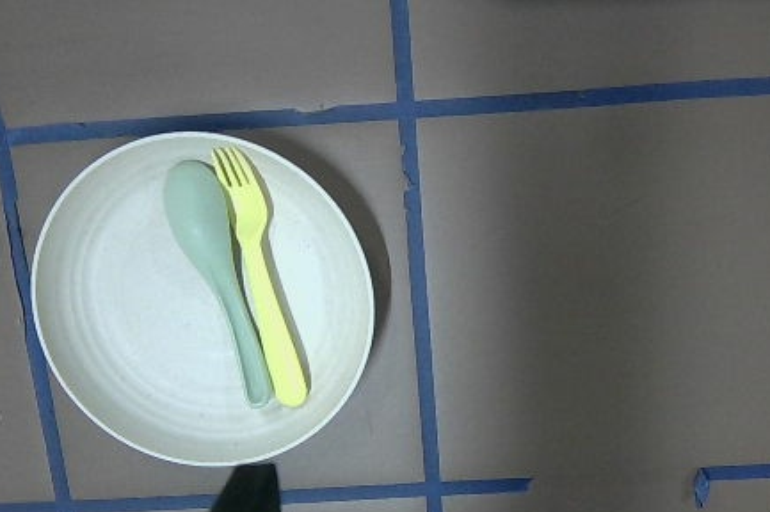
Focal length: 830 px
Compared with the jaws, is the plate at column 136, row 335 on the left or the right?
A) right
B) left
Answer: B
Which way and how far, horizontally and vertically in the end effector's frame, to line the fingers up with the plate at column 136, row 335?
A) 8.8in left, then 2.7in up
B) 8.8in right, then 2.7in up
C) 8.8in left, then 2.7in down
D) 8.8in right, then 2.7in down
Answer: C
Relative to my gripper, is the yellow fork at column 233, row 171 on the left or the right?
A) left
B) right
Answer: A
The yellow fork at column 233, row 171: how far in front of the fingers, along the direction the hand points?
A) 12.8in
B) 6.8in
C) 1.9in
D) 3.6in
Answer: A
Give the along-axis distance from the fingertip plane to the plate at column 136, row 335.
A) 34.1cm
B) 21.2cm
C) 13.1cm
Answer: A
